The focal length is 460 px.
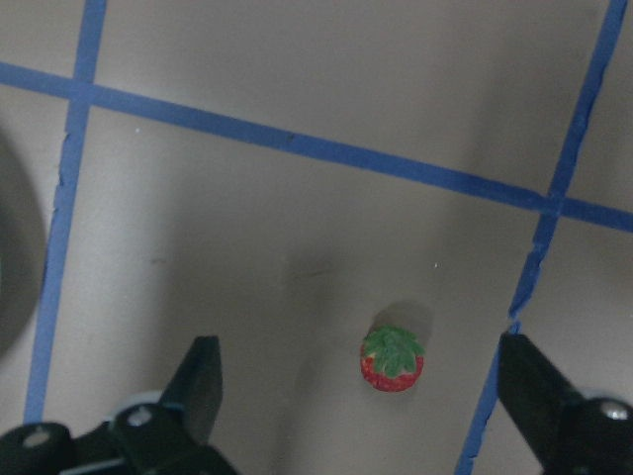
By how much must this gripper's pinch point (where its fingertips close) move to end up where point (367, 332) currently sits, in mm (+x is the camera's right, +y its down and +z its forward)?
(11, 13, 87)

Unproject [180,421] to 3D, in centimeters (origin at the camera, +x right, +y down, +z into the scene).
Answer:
(-3.4, 4.3, 10.8)

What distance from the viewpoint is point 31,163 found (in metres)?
0.223

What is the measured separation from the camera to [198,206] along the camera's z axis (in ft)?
0.753

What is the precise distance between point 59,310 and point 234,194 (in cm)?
10.9

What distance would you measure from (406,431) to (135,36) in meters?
0.247

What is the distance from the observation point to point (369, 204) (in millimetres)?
233

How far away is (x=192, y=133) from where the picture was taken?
0.223m

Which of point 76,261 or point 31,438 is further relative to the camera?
point 76,261

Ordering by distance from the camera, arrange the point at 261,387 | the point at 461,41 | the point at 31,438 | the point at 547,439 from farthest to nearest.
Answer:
the point at 261,387 → the point at 461,41 → the point at 547,439 → the point at 31,438

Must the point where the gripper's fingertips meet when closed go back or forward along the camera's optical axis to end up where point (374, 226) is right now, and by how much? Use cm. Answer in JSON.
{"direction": "forward", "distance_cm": 7.6}

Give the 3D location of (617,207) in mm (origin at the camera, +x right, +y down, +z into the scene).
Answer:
(152, -15, 239)

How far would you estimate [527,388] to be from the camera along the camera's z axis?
4.80 inches

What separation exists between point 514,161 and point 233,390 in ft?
0.619

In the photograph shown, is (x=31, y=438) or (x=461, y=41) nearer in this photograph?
(x=31, y=438)

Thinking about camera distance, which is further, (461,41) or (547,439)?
(461,41)

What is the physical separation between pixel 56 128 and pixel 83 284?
7.8 centimetres

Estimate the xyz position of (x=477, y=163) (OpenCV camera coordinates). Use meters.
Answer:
(0.076, -0.036, 0.231)

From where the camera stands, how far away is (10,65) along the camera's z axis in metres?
0.214

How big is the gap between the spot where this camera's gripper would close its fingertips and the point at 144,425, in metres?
0.080

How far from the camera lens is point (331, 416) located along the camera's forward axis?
0.835 ft

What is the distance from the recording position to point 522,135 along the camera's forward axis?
22.9cm

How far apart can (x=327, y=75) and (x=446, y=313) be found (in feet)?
0.445

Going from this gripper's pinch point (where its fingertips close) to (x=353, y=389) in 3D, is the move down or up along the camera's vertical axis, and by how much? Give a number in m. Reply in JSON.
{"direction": "down", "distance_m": 0.045}

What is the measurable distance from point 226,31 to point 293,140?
5.8cm

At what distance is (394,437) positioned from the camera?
25.9 centimetres

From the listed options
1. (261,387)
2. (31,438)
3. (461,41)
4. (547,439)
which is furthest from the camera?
(261,387)
